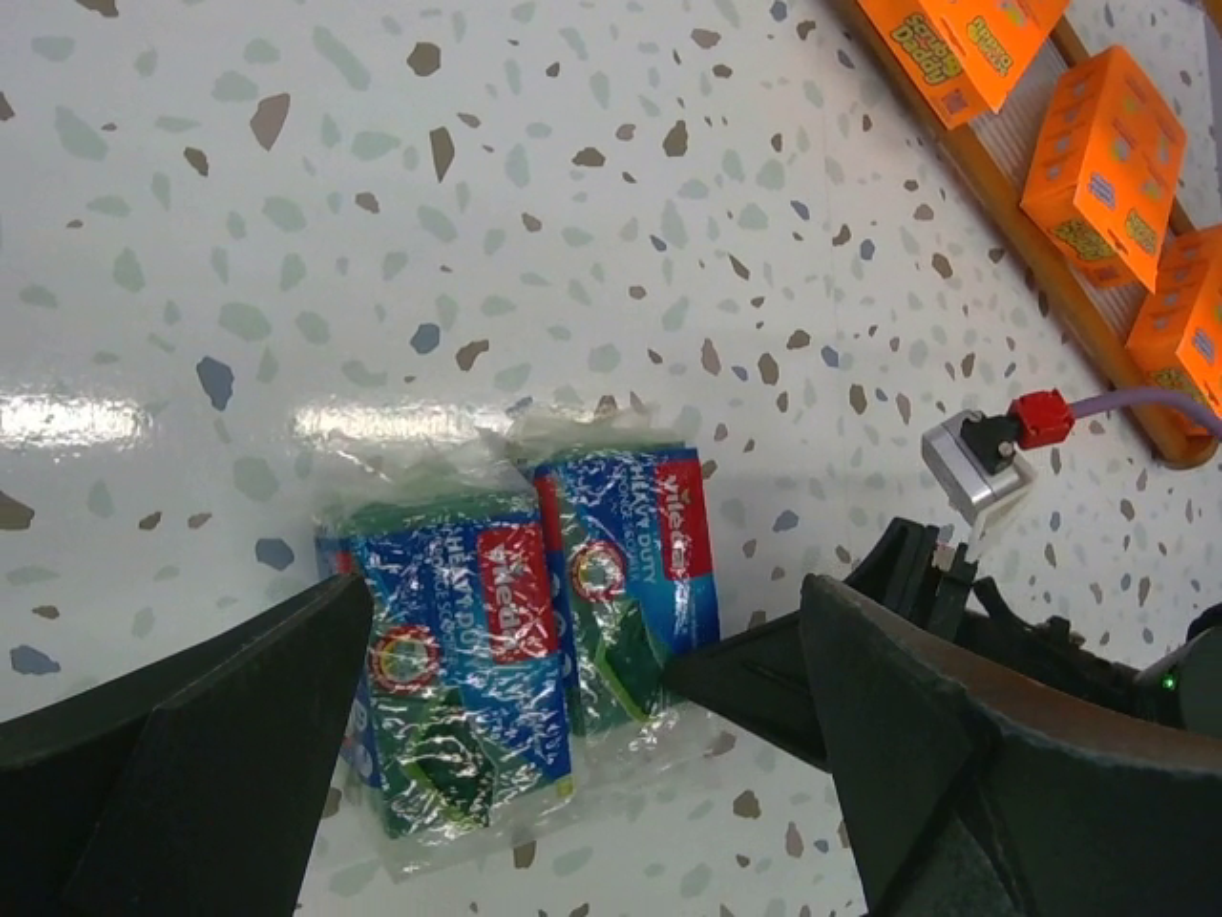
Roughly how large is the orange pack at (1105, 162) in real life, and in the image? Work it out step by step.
Actual size ≈ 15.5 cm
Opposite edges: (1082, 272), (1128, 55)
Size in pixels = √((1128 − 1082)² + (272 − 55)²) = 222 px
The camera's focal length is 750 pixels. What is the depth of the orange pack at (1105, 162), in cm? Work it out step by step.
Depth = focal length × actual size / size in pixels = 750 × 15.5 / 222 = 52.4 cm
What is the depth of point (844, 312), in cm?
46.4
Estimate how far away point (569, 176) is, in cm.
38.2
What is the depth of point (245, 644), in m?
0.10
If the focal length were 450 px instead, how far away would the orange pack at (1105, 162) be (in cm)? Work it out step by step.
Depth = focal length × actual size / size in pixels = 450 × 15.5 / 222 = 31.4 cm
